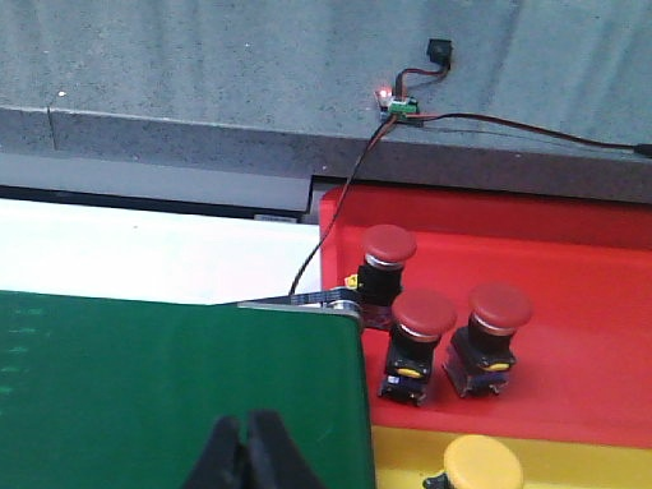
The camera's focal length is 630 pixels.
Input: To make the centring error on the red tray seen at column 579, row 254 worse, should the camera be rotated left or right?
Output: Left.
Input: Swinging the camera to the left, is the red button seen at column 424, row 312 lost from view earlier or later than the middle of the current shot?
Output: Earlier.
